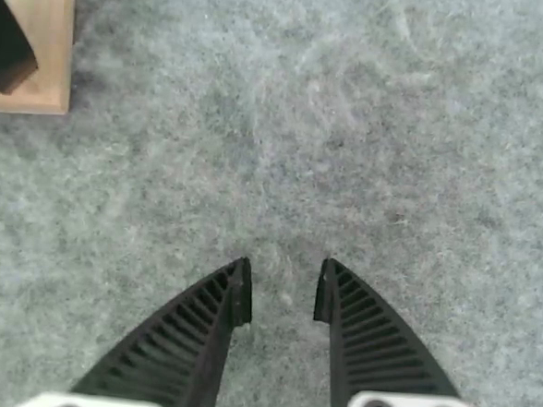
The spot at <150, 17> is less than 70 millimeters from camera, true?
Nope.
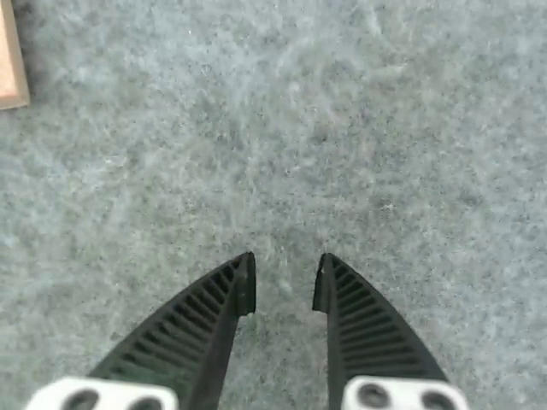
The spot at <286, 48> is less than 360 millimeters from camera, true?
Yep.
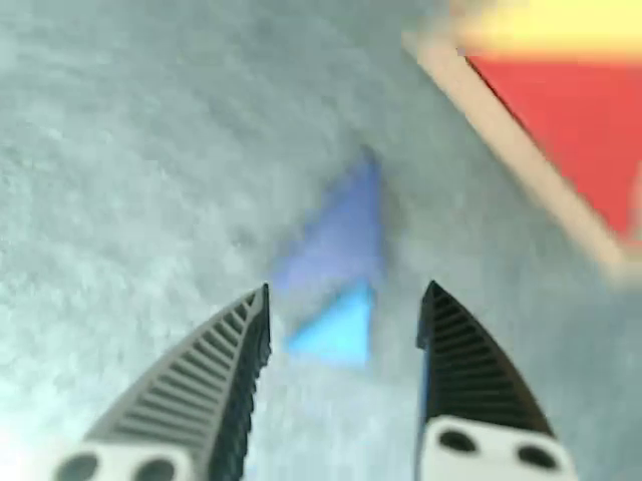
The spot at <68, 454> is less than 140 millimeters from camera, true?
Yep.
